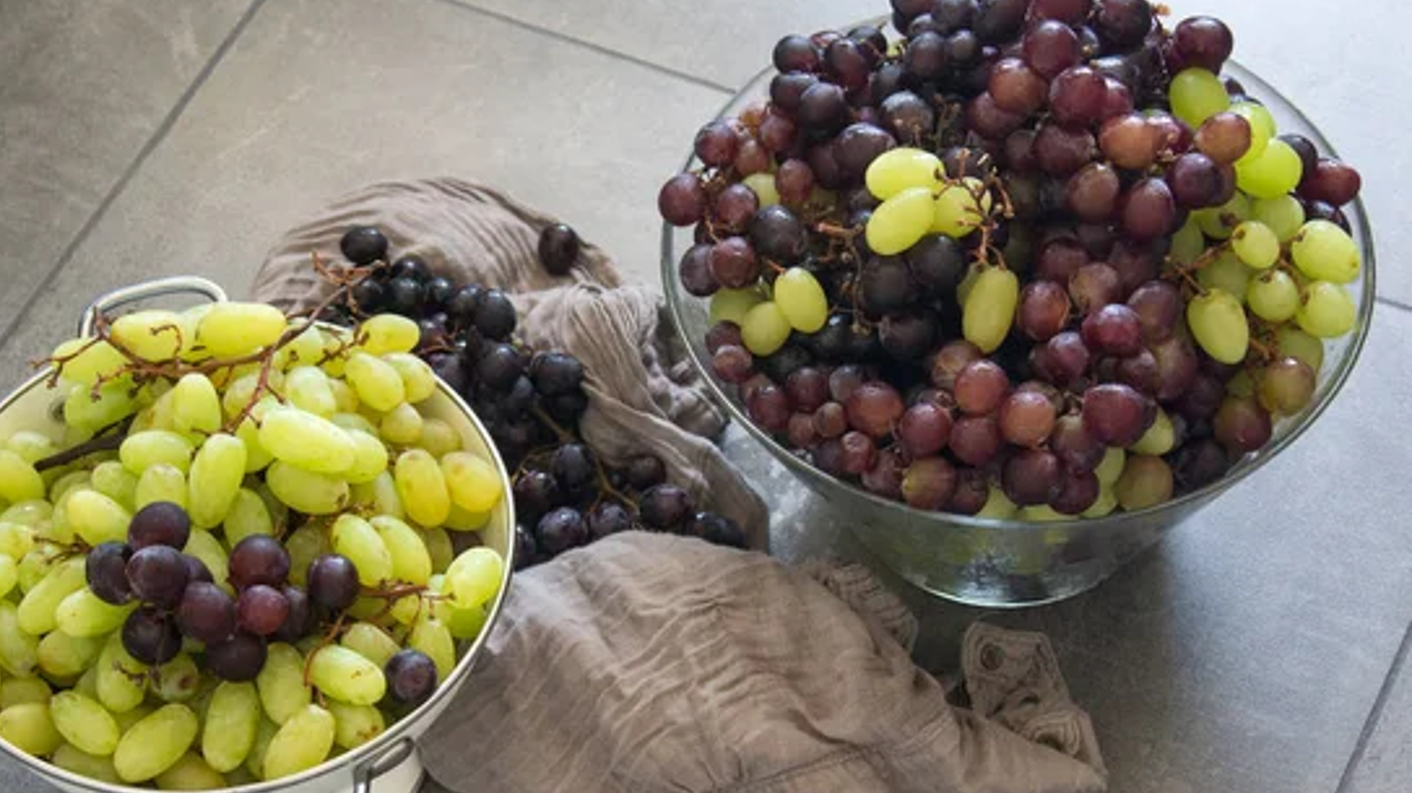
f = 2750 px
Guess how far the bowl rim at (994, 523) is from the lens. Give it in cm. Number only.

105.6

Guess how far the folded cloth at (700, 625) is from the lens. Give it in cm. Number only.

114.1

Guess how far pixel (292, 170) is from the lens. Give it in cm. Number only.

139.5

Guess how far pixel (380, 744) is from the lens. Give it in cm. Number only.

102.3

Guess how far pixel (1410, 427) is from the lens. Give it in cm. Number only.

127.4

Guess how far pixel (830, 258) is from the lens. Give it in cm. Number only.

107.1

